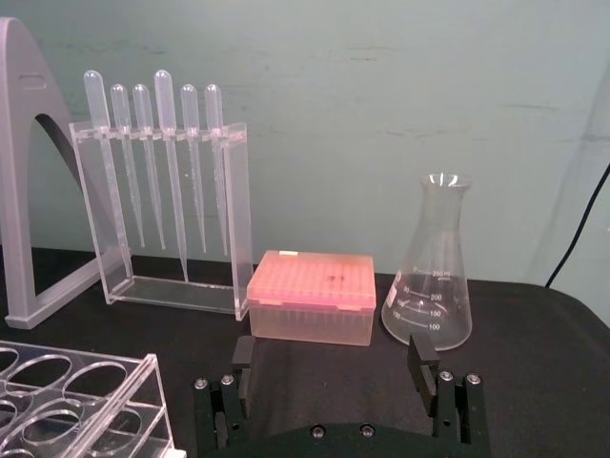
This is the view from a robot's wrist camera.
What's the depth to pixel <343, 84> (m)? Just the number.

0.677

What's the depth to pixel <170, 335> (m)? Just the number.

0.357

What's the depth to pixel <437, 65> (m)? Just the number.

0.651

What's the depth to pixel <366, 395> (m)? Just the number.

0.293

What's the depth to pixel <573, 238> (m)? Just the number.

0.745

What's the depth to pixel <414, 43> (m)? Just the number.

0.641

